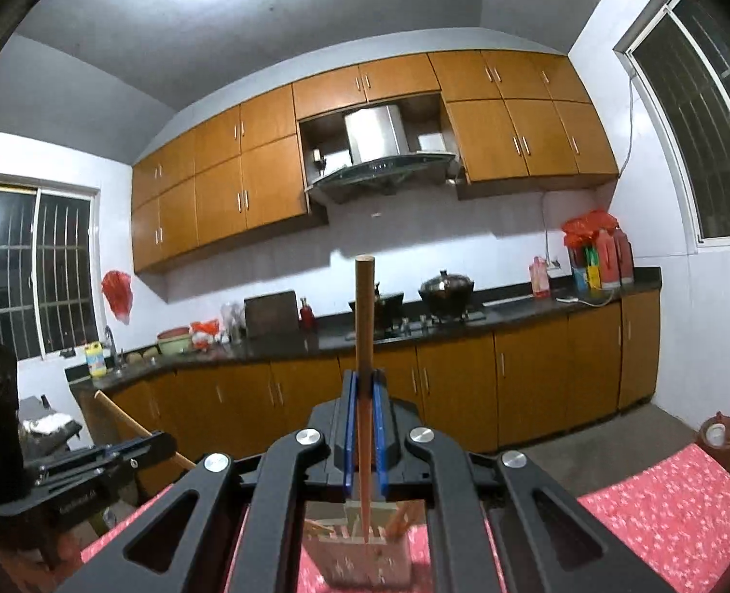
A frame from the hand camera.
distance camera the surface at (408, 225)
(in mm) About 1894 millimetres.
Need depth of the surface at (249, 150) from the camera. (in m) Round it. I'd say 1.65 metres.
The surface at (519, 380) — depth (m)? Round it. Its depth is about 1.28 metres.
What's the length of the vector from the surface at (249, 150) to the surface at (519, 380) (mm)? Roughly 2054 millimetres in a straight line.
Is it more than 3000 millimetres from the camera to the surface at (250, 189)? No
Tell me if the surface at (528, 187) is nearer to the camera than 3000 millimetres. Yes
